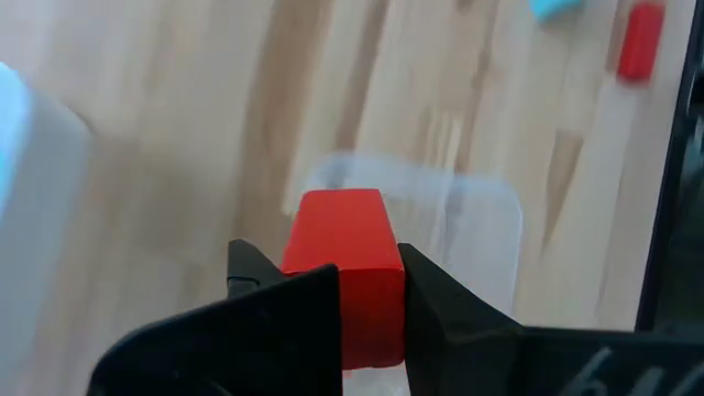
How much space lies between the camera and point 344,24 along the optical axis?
278 millimetres

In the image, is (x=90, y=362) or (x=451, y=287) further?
(x=90, y=362)

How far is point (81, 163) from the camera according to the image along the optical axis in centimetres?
23.7

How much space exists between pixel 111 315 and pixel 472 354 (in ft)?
0.89

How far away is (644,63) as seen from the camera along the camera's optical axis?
0.33 meters

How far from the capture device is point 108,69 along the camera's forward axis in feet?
0.79

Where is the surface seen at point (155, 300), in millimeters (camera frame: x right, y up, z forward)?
(-139, -70, 248)

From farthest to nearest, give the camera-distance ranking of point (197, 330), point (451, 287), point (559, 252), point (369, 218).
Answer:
point (559, 252)
point (369, 218)
point (451, 287)
point (197, 330)

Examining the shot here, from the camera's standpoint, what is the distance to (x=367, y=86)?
0.928 feet

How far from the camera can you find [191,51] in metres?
0.25

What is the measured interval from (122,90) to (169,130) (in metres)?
0.04

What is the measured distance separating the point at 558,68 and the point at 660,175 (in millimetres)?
157

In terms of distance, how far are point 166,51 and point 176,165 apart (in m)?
0.08

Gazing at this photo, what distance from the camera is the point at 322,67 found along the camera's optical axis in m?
0.27

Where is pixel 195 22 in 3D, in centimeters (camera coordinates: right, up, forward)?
(-11.4, 12.8, 25.2)

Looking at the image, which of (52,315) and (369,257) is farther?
(52,315)

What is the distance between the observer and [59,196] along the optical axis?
0.23 metres

